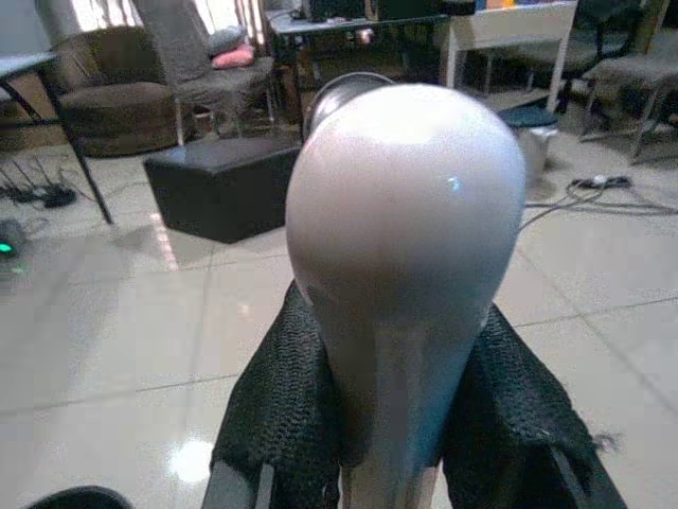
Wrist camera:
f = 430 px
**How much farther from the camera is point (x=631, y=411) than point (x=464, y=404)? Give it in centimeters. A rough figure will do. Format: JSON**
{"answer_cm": 82}

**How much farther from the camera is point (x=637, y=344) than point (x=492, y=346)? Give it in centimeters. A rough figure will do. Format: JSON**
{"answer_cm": 96}

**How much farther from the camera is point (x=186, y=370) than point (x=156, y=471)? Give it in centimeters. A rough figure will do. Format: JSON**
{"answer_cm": 20}

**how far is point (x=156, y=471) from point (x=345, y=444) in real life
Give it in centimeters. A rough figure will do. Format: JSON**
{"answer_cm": 92}

